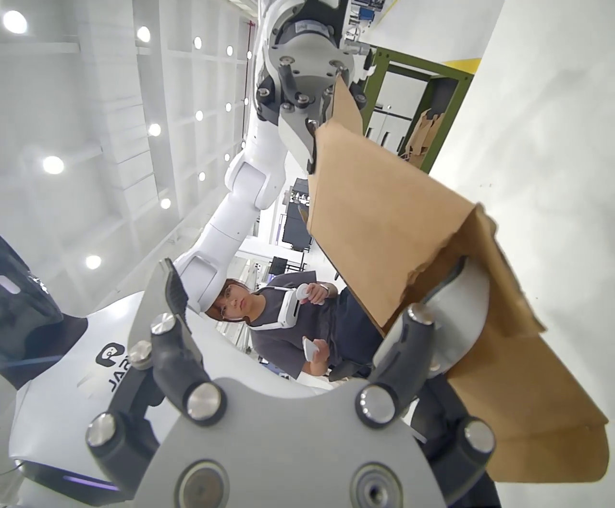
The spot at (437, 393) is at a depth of 6.8 centimeters.
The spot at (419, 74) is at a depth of 93.4 centimeters.
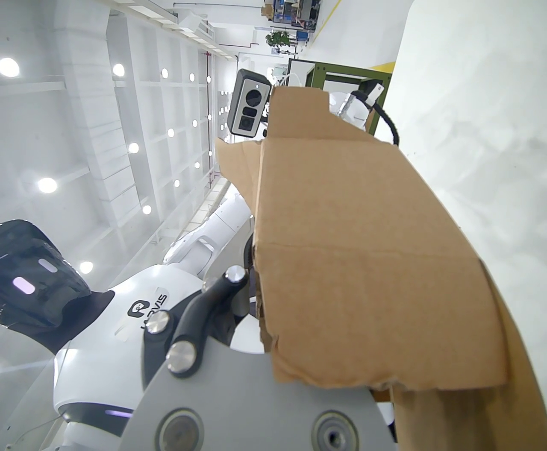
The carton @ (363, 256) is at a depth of 6.4 centimeters.
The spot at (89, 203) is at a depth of 415.0 centimeters.
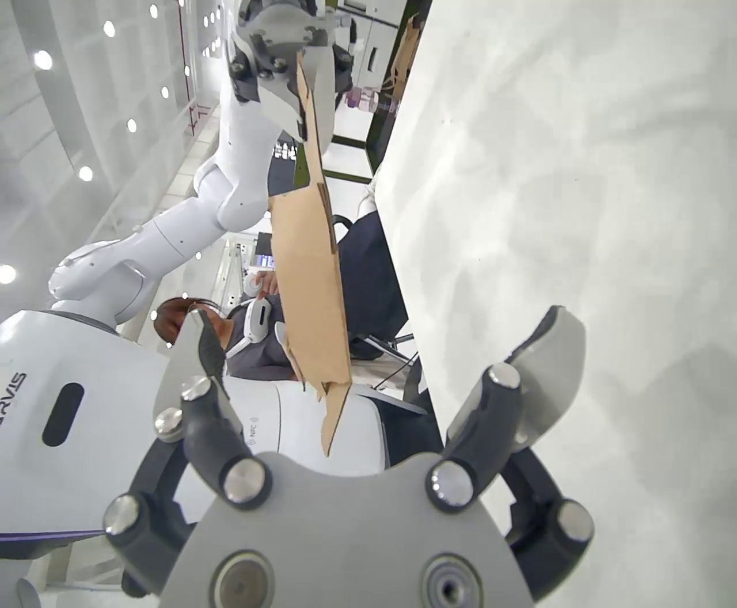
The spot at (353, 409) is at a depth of 49.6 centimeters.
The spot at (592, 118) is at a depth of 18.1 centimeters.
